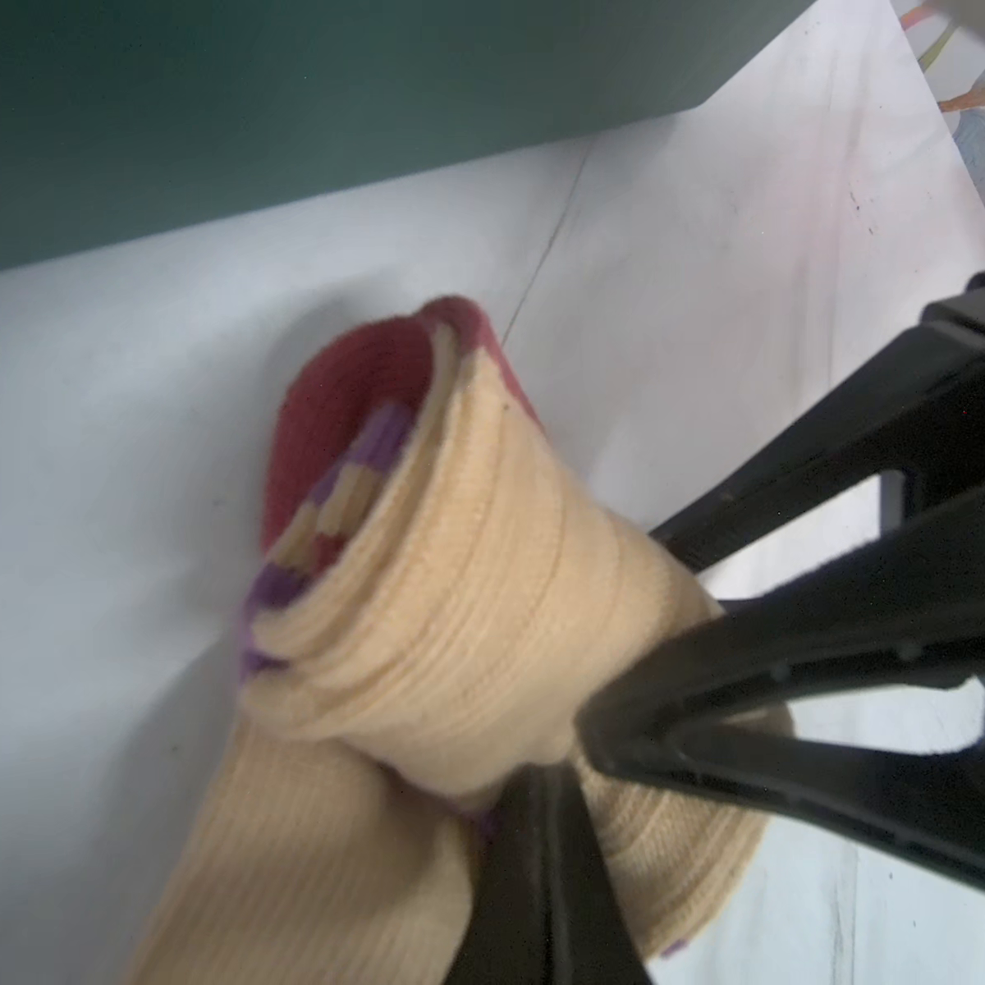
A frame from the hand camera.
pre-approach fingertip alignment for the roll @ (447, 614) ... left 0.4 inches and up 1.8 inches
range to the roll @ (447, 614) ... 2.5 inches
